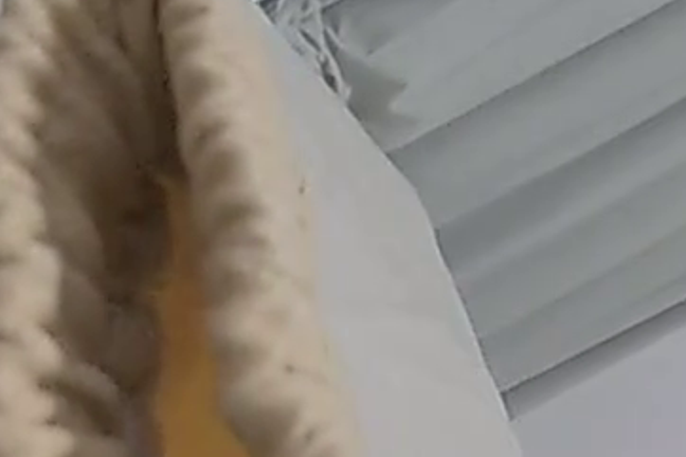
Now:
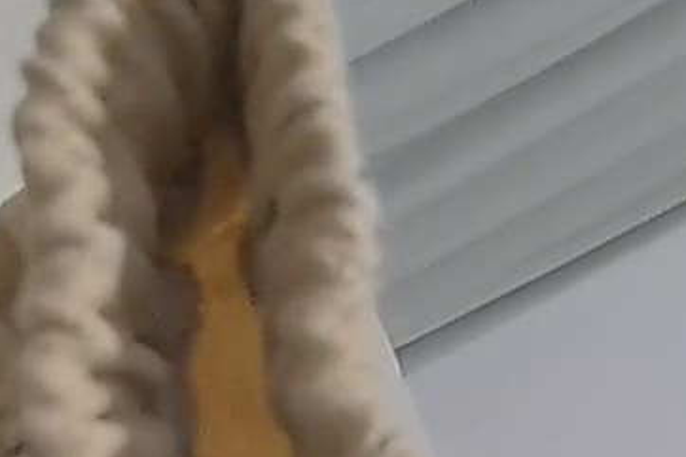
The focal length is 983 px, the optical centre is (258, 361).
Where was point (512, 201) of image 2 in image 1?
[617, 248]
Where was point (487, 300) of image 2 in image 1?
[592, 345]
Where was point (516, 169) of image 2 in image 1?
[621, 217]
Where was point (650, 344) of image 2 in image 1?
out of view
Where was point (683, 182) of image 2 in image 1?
out of view
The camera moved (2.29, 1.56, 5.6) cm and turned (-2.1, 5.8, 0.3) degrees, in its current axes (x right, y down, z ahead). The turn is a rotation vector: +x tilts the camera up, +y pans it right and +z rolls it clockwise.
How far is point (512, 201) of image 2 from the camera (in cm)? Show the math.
In image 1: (617, 248)
Lens distortion: too large to triangulate
Estimated depth ≈ 195.6 cm
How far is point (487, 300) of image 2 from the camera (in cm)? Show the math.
In image 1: (592, 345)
Lens distortion: too large to triangulate
Estimated depth ≈ 222.9 cm
